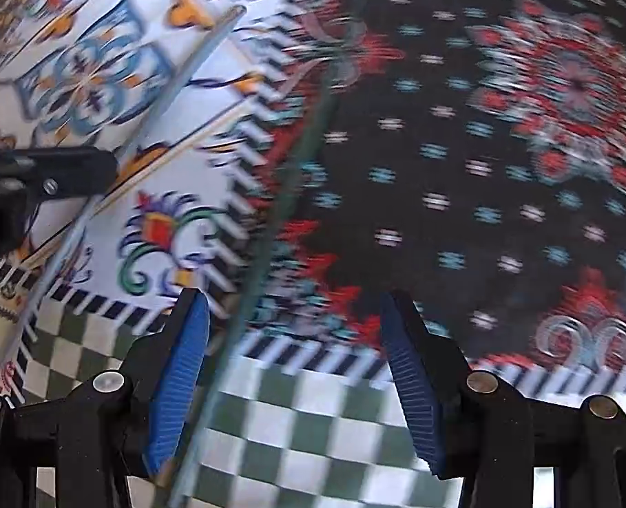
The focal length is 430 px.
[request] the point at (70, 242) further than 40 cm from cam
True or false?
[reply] False.
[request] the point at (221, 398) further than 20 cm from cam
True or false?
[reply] False.
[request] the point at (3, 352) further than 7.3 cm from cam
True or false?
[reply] True.
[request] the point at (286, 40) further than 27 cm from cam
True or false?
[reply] False.
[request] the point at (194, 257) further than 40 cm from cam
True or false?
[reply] False.
